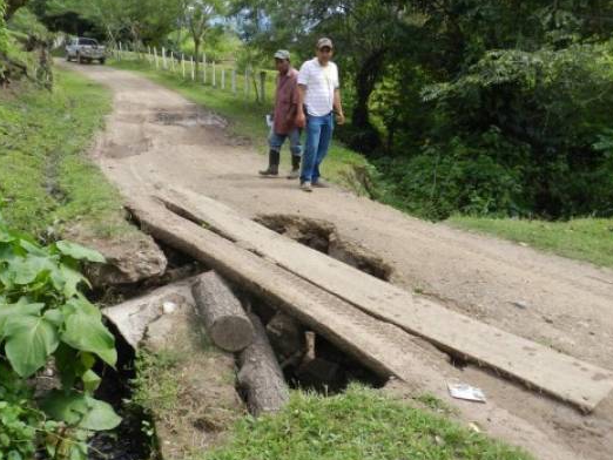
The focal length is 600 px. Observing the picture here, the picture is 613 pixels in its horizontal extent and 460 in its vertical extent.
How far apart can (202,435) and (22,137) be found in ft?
28.7

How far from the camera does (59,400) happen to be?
11.3 ft

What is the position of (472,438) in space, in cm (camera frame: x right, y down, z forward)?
(89, 111, 318)

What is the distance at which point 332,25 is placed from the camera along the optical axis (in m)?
14.6

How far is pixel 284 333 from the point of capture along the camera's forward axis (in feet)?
15.9

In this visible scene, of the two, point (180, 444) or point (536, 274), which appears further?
point (536, 274)

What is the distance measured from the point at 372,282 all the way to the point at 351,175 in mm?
5629

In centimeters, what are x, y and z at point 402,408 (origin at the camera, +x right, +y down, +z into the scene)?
(55, 102, 341)

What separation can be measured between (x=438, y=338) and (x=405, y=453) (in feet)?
4.24

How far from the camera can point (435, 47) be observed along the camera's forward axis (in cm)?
1364

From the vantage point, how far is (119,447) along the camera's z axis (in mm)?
4144

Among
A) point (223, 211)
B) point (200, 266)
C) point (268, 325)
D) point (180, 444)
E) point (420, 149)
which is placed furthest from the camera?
point (420, 149)

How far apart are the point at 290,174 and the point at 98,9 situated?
97.6ft

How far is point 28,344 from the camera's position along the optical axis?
304 cm

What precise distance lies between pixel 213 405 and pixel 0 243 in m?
1.68

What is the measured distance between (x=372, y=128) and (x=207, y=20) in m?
10.0

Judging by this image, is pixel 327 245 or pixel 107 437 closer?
pixel 107 437

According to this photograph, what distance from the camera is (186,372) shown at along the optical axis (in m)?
4.28

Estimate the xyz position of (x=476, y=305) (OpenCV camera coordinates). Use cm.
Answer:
(142, 63, 500)

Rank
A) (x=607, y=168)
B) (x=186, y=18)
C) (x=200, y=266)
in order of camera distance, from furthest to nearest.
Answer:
1. (x=186, y=18)
2. (x=607, y=168)
3. (x=200, y=266)

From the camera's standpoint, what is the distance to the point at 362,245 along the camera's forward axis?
623 cm

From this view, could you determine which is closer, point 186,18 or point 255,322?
point 255,322

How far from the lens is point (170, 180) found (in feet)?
28.0
